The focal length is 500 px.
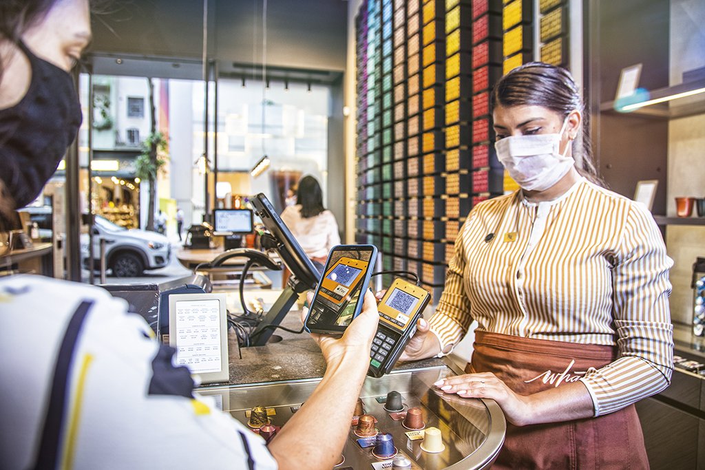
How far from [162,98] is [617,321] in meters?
8.02

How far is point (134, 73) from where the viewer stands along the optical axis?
7.70 metres

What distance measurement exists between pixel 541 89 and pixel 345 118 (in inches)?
282

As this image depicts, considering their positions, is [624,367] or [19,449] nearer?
[19,449]

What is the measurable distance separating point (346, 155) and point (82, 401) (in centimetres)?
810

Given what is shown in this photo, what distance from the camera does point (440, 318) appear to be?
1.53 m

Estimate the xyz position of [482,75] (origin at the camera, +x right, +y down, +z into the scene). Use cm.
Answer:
(110, -135, 422)

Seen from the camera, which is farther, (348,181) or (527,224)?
(348,181)

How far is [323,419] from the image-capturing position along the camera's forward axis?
2.10 ft

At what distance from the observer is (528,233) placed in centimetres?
142

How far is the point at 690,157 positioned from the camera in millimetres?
2662

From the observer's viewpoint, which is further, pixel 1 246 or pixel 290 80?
pixel 290 80

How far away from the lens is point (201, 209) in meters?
8.12

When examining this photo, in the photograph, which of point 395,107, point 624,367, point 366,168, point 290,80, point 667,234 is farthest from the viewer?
point 290,80

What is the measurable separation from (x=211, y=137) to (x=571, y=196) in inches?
296

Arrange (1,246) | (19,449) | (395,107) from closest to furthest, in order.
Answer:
(19,449) < (1,246) < (395,107)

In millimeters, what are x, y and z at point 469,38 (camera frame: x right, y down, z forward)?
(1071, -1790, 4555)

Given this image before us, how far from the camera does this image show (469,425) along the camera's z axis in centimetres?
105

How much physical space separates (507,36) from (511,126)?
2.69m

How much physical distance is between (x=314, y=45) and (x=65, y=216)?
4.57m

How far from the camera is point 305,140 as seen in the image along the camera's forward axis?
29.4 feet

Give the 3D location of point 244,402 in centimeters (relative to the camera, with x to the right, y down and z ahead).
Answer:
(-26, 40, 118)

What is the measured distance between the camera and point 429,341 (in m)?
1.40
